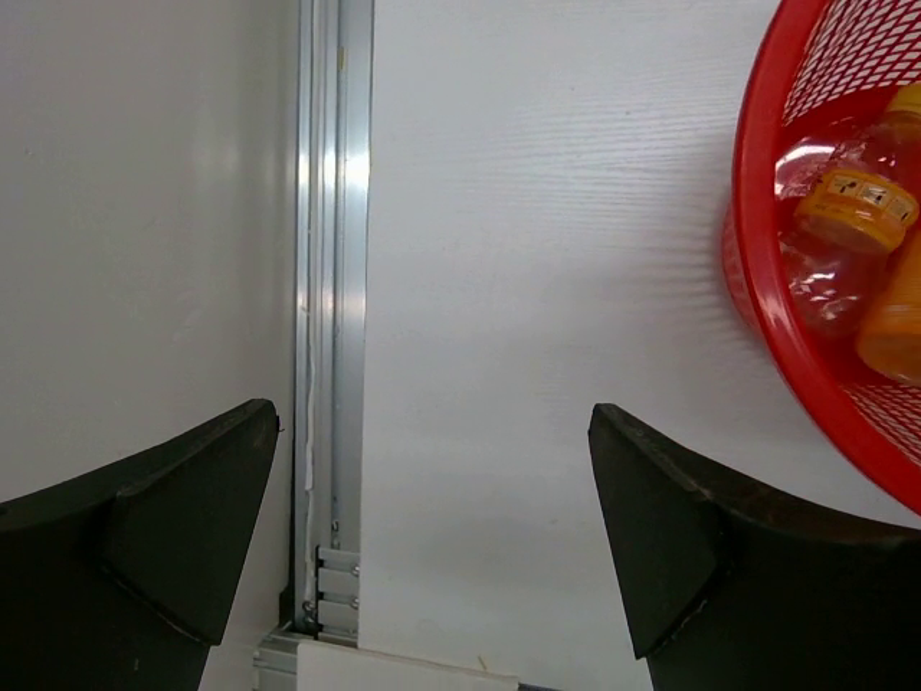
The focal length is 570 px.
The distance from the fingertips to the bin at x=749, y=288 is 11.6 cm.
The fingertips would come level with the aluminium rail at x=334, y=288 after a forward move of 25.4 cm.
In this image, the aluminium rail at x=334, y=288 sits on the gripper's left.
